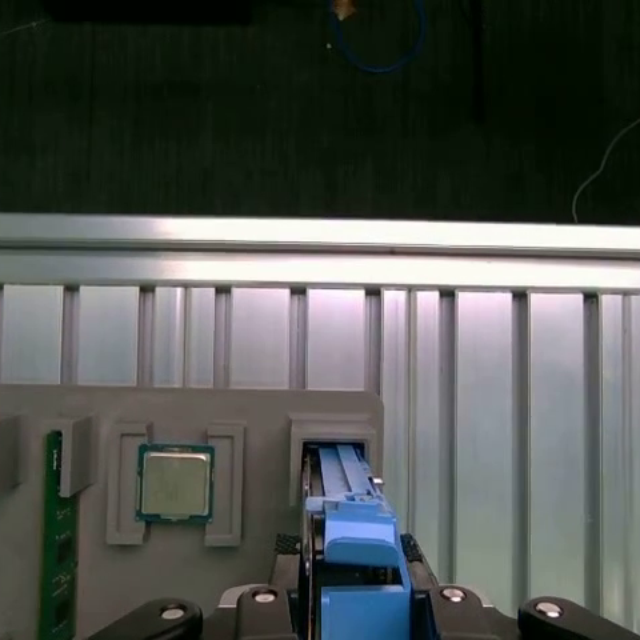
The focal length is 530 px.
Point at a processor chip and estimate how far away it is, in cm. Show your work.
Location: (175, 472)
Edges: (175, 446), (175, 520)
Span in the image = 520 - 446 = 74 px
Actual span: about 3.5 cm
Distance from the camera = focal length * actual span / span in the image = 530 * 3.5 / 74 = 25.1 cm
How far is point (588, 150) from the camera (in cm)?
112.5
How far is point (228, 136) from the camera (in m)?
1.092
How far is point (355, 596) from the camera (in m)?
0.116
